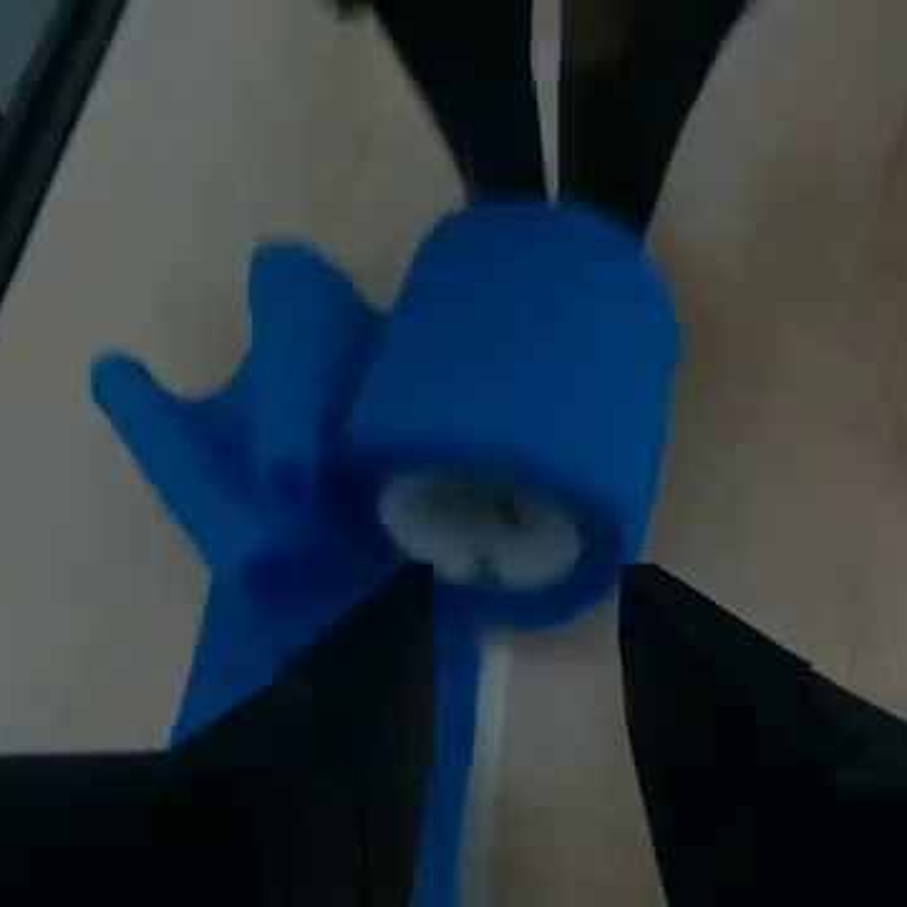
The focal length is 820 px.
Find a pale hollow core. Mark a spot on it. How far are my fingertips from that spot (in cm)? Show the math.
Where the fingertips would meet: pixel (519, 597), depth ~ 10.9 cm
Pale hollow core: pixel (497, 540), depth ~ 11.8 cm
Ahead = object depth - fingertip depth = 11.8 - 10.9 = 0.9 cm
Right of the fingertips ~ -0.2 cm
Down from the fingertips ~ -0.7 cm
Straight-line distance = sqrt(ahead**2 + right**2 + down**2) = sqrt(0.9**2 + (-0.2)**2 + (-0.7)**2) = 1.2 cm
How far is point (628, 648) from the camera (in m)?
0.09
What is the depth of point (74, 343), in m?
0.17
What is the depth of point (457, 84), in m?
0.12
